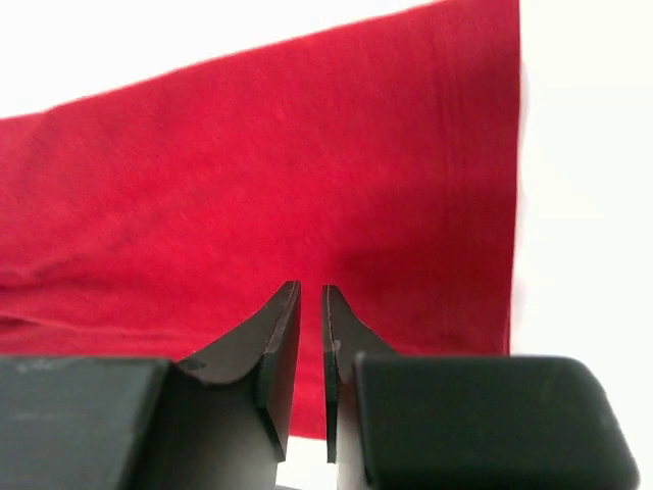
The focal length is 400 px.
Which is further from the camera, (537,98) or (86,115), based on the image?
(86,115)

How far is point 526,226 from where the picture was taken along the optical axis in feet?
0.51

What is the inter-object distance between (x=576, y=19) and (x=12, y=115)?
0.24 m

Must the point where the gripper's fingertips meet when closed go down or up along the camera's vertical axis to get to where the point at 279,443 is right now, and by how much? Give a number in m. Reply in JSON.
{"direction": "down", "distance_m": 0.032}

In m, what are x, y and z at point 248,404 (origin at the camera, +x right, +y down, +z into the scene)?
(-0.012, 0.024, 0.063)

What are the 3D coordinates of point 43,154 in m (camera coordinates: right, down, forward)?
(-0.135, -0.046, 0.188)

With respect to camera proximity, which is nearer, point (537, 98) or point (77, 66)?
point (537, 98)

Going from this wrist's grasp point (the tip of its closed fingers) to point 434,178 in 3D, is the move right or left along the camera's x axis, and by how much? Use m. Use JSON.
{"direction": "right", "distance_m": 0.045}

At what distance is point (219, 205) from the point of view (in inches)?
6.79

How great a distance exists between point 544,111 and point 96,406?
150 mm

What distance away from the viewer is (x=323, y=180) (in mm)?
157

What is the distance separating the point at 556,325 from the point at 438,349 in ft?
0.17

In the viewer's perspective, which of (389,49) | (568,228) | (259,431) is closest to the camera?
(259,431)

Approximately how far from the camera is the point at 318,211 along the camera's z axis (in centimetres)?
16.3

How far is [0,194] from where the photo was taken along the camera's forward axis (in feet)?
0.66

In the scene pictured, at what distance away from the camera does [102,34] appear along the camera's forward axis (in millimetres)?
164

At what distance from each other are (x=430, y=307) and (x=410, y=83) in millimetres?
90

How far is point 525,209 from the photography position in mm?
152

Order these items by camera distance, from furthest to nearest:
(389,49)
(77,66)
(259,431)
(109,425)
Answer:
(77,66) > (389,49) > (259,431) > (109,425)

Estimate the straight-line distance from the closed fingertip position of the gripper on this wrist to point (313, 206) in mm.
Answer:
37

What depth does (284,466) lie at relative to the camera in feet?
0.97

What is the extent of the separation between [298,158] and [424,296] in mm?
77

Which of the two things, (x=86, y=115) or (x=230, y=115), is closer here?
(x=230, y=115)

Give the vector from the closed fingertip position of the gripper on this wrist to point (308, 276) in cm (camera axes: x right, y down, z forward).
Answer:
(-0.2, -0.6, 2.7)

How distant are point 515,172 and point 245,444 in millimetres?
126

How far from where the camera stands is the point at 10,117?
0.629ft

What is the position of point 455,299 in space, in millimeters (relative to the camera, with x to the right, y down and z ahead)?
(54, 20, 166)
